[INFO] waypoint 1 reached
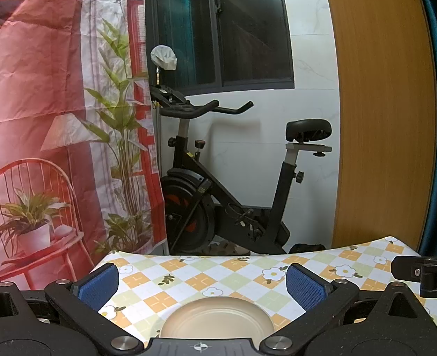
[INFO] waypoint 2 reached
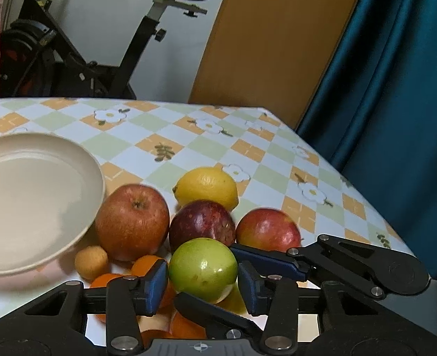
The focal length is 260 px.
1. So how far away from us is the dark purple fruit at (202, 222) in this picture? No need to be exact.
~20 cm
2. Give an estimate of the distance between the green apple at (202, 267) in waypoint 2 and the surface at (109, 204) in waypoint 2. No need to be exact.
~9 cm
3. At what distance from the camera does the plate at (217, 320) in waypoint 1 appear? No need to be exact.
~43 cm
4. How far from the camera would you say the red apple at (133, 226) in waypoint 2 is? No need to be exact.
~18 cm
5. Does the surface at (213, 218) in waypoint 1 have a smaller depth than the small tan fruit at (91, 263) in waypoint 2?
nope
